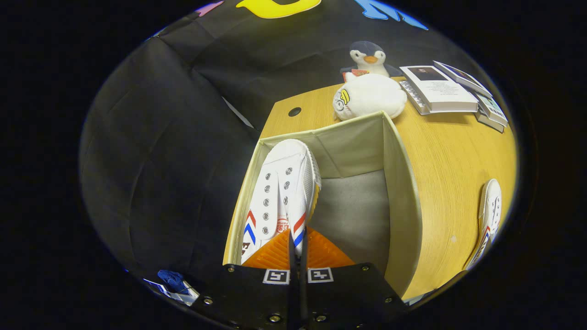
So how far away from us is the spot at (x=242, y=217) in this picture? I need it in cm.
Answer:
Maybe 19.0cm.
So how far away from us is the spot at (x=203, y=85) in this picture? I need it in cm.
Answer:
Maybe 59.5cm.
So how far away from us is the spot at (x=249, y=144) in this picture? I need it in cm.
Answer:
Maybe 91.8cm.
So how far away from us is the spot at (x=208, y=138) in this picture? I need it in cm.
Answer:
Maybe 68.4cm.
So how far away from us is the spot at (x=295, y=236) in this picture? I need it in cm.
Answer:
Maybe 11.6cm.
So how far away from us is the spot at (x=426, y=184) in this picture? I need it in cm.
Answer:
Maybe 22.1cm.
